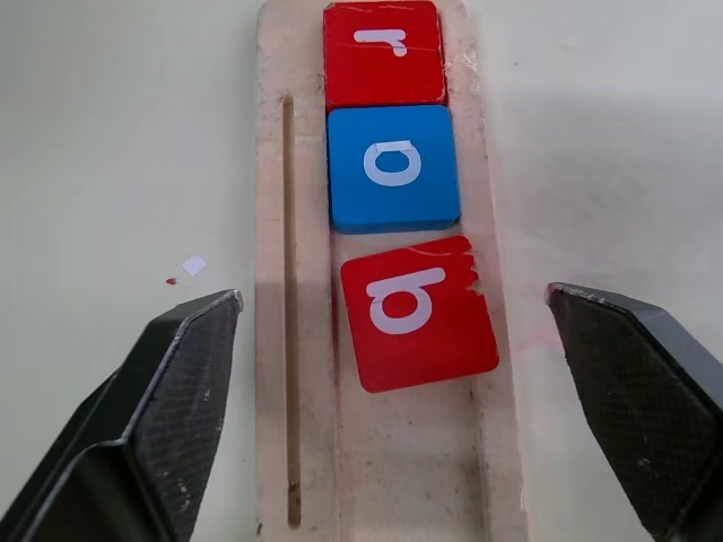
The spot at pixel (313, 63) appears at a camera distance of 5 in.
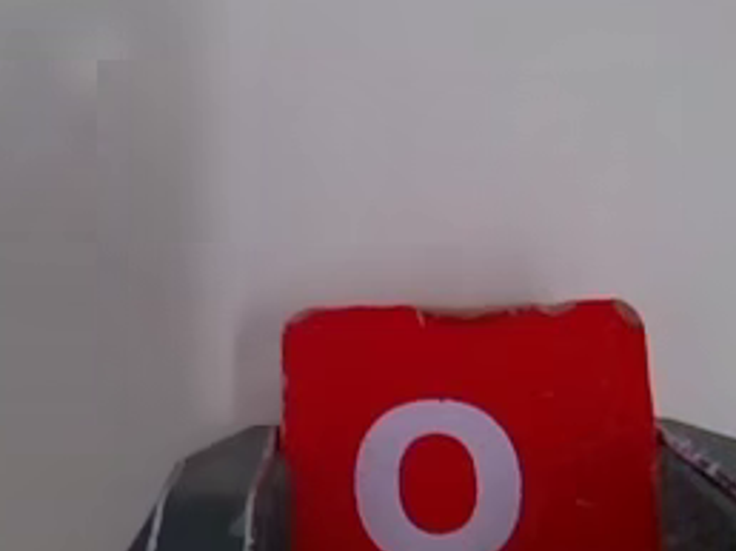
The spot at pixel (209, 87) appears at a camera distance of 5 in.
